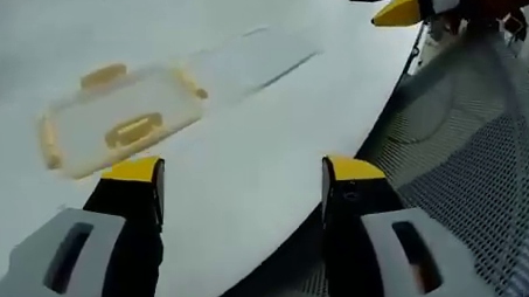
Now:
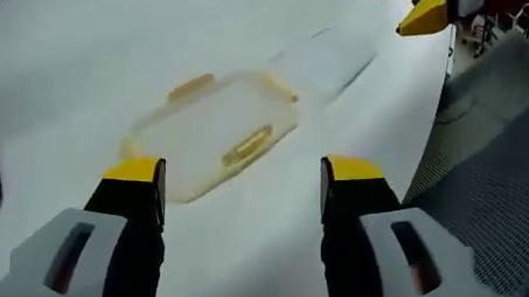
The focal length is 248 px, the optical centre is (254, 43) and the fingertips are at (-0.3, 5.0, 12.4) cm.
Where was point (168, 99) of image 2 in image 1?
[82, 85]
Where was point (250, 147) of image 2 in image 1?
[134, 132]
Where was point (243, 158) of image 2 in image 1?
[131, 142]
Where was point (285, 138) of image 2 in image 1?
[185, 128]
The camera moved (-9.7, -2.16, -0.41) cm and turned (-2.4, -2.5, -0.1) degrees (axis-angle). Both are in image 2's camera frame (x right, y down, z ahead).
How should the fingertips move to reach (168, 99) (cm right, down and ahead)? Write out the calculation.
Same point in image 1: (82, 85)
Lens distortion: too large to triangulate
Estimated depth ≈ 25.2 cm
Right of the camera ≈ -9.2 cm
Down from the camera ≈ 6.1 cm
Offset = (right, down, depth) − fingertips = (-9.2, 6.1, 25.2) − (-0.3, 5.0, 12.4) = (-8.9, 1.1, 12.8) cm
Is that point where the fingertips would close? no
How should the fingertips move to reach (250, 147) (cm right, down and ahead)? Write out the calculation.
Same point in image 1: (134, 132)
Lens distortion: too large to triangulate
Estimated depth ≈ 21.2 cm
Right of the camera ≈ -0.3 cm
Down from the camera ≈ 9.5 cm
Offset = (right, down, depth) − fingertips = (-0.3, 9.5, 21.2) − (-0.3, 5.0, 12.4) = (0.0, 4.5, 8.8) cm
Is that point where the fingertips would close? no
